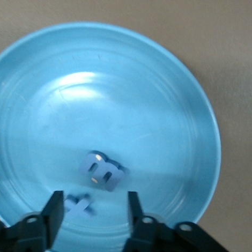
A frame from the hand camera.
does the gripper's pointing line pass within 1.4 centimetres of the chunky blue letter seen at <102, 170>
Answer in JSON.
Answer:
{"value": false}
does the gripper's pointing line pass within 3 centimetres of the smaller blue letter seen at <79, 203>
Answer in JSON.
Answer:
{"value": true}
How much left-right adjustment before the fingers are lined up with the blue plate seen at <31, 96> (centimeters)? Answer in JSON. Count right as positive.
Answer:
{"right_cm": -5.3}
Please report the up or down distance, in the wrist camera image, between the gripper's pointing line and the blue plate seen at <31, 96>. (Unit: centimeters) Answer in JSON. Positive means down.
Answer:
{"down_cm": -9.0}
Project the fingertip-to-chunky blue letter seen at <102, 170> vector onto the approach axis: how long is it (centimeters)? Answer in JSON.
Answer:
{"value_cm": 1.5}
